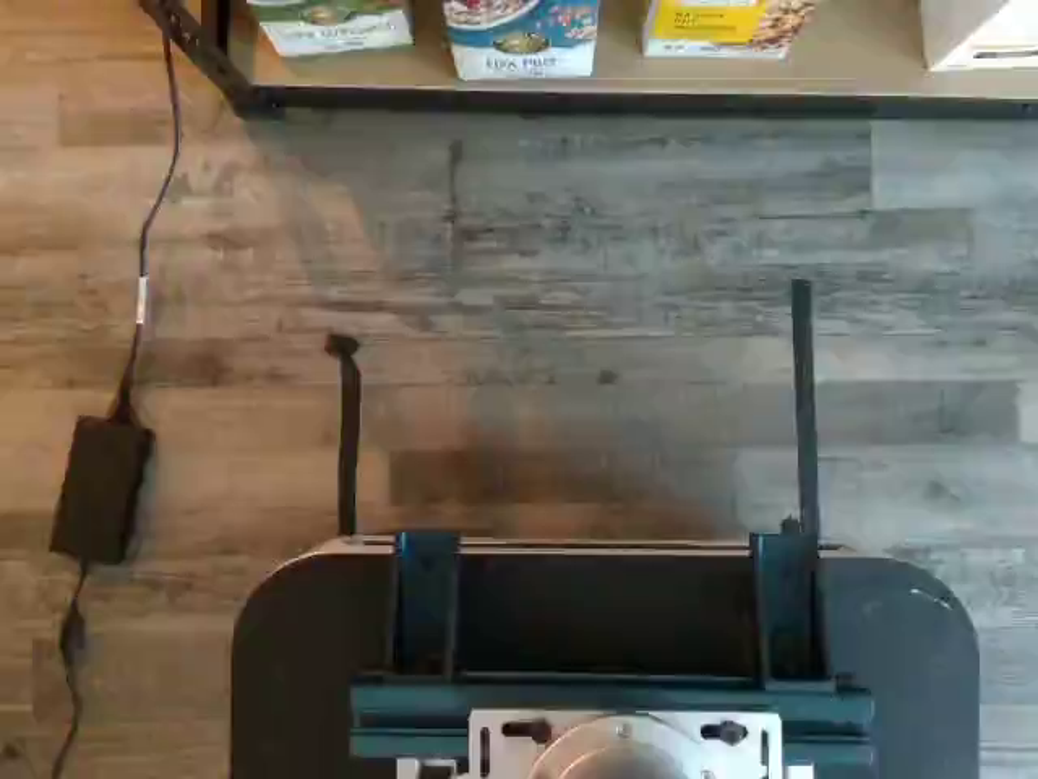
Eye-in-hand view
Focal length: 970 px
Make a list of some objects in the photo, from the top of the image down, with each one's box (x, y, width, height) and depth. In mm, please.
blue cereal box: [444, 0, 154, 80]; 829 mm
black power adapter: [50, 417, 104, 148]; 984 mm

